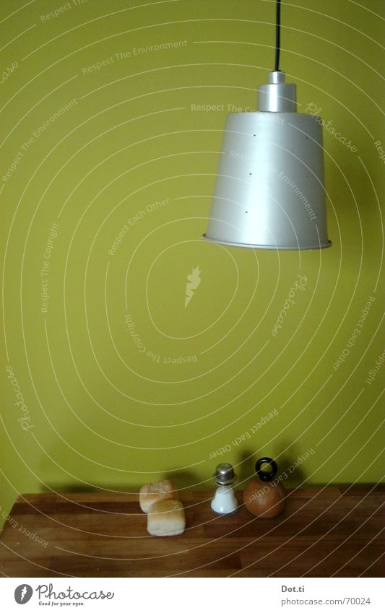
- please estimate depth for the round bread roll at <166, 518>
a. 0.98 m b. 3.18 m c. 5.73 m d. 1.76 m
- d
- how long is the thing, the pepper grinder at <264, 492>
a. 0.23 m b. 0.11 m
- b
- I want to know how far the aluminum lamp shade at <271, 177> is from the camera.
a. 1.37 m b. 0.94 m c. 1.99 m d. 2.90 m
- a
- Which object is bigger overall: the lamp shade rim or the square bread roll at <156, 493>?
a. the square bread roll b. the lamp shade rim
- b
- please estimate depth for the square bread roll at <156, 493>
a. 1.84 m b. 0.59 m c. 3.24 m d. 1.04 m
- a
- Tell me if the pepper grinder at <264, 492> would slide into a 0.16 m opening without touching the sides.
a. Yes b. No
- a
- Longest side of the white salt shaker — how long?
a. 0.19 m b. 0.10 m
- b
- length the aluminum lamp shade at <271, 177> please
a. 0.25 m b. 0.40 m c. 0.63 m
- a
